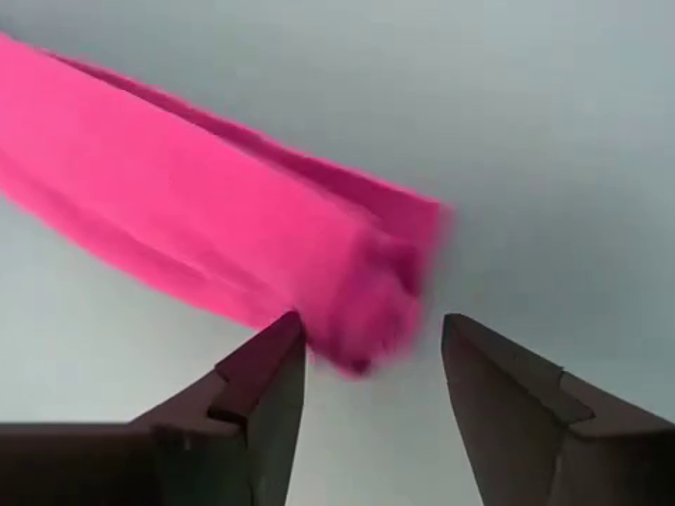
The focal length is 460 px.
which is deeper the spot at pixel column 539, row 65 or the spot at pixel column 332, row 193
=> spot at pixel column 332, row 193
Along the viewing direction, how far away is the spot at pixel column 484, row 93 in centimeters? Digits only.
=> 10.9
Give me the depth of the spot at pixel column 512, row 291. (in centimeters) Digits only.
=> 11.2
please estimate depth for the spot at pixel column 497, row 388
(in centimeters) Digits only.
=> 7.7
